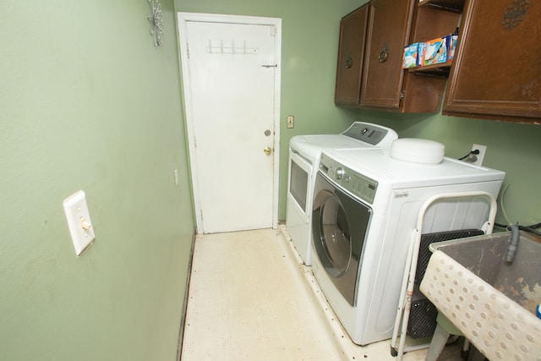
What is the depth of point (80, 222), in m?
0.509
